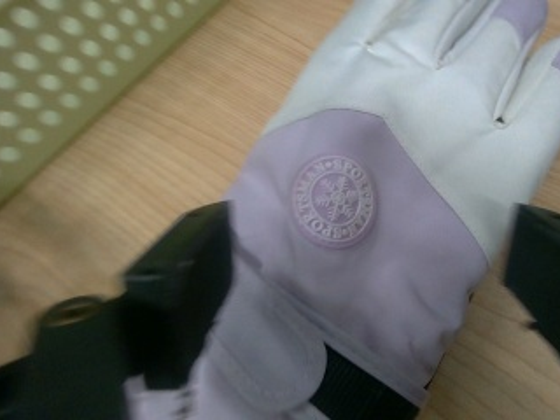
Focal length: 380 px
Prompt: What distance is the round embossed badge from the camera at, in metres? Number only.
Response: 0.119

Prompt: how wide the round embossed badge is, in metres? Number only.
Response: 0.025

